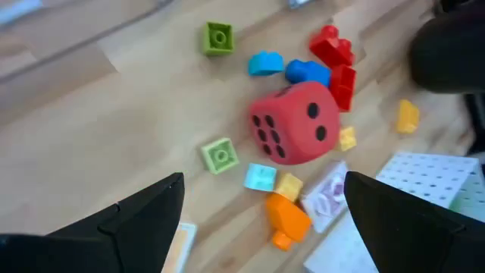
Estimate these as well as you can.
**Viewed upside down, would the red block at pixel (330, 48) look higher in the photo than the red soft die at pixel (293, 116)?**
no

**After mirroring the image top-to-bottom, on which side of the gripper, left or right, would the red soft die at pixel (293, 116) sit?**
right

